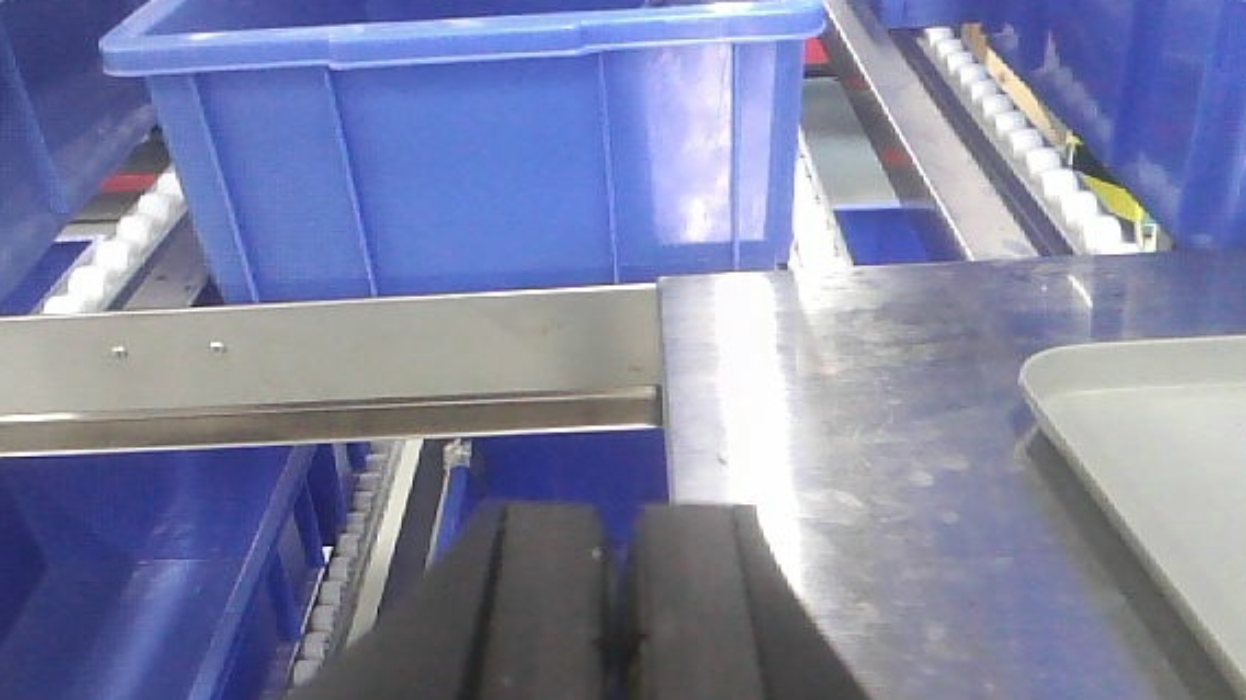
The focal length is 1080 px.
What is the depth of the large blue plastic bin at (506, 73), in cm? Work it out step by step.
Physical span: about 31.9 cm
Edges: (152, 92), (800, 58)
Apparent span = sqrt((800 - 152)^2 + (92 - 58)^2) = 649 px
Depth = focal length * physical span / apparent span = 1080 * 31.9 / 649 = 53.1 cm
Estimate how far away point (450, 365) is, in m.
0.621
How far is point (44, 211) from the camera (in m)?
0.711
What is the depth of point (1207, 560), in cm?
32.6
